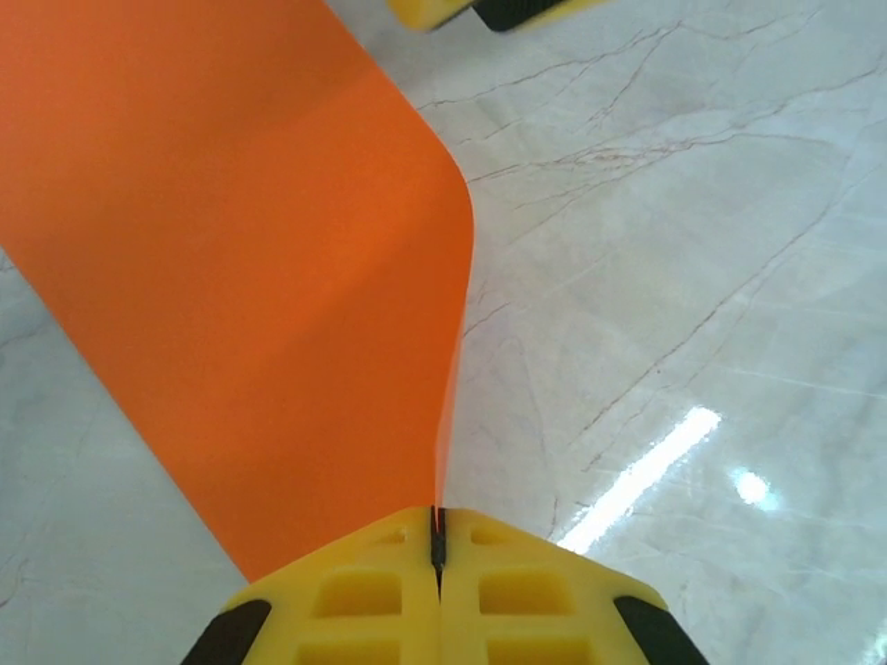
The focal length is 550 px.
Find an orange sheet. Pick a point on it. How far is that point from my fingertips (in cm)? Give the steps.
Where the fingertips would meet: at (440, 540), depth ≈ 9.3 cm
Orange sheet: at (236, 215), depth ≈ 13.4 cm
Forward = object depth - fingertip depth = 13.4 - 9.3 = 4.1 cm
Right of the fingertips ≈ -5.0 cm
Down from the fingertips ≈ -6.4 cm
Straight-line distance = √(forward² + right² + down²) = √(4.1² + (-5.0)² + (-6.4)²) = 9.1 cm
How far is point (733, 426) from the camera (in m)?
0.14
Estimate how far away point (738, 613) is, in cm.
13.6
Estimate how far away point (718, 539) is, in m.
0.14
